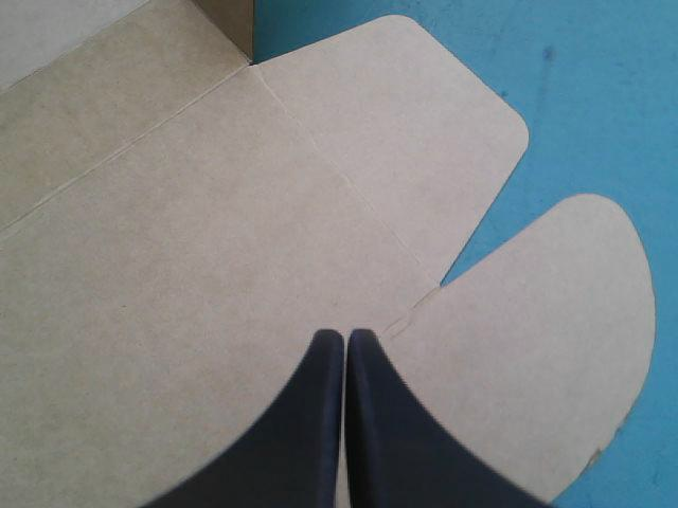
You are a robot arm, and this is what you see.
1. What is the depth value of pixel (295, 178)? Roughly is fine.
Its depth is about 278 millimeters.
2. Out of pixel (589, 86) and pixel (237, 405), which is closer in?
The nearer one is pixel (237, 405).
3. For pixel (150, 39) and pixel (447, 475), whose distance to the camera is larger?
Pixel (150, 39) is the more distant one.
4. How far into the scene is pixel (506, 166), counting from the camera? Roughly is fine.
Around 286 millimeters.
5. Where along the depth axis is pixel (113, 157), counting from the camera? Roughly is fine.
Maybe 277 millimeters.
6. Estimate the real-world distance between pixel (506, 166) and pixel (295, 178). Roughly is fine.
Around 116 millimeters, point to point.
